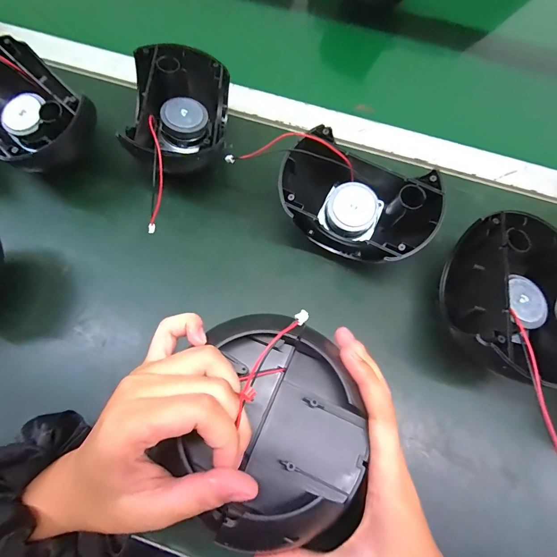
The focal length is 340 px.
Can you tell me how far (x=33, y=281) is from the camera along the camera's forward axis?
0.305 metres

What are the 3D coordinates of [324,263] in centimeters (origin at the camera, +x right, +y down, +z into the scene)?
(4.5, -1.4, 32.5)

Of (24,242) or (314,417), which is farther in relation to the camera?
(24,242)

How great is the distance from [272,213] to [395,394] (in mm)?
204

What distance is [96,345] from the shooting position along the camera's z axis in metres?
0.285

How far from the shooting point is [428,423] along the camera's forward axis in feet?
0.896

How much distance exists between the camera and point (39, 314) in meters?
0.304

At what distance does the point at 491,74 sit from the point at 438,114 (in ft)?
0.406

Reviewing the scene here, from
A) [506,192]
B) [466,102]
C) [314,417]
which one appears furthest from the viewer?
[466,102]

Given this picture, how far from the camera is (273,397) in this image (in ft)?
0.678

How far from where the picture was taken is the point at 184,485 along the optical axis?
0.160m

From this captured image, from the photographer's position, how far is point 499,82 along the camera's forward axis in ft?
2.474

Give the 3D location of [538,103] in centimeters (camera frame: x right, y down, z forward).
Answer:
(57.5, -38.7, 74.4)

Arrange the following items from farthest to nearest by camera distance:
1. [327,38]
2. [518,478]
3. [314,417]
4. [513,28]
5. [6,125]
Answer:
[513,28]
[327,38]
[6,125]
[518,478]
[314,417]

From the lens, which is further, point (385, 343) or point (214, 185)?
point (214, 185)

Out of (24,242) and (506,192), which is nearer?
(24,242)

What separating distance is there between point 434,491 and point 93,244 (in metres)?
0.364

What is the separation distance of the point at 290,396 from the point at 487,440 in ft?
0.606

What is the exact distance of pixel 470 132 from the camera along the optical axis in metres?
0.826

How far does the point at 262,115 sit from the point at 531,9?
2.271 feet

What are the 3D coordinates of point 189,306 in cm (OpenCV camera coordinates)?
(-8.4, 2.6, 31.6)

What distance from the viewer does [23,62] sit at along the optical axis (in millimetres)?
321

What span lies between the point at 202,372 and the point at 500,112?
0.927m
